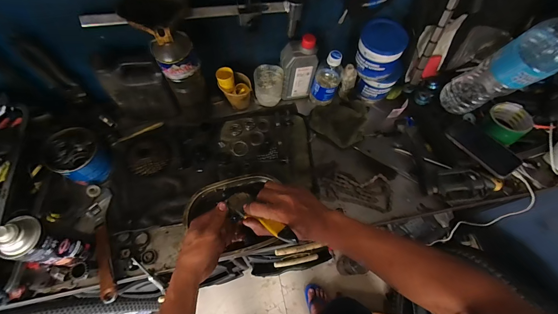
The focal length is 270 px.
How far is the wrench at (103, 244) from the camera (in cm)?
53.5
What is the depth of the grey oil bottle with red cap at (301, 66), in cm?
65.9
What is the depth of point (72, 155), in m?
0.531
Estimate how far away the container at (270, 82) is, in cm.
68.1
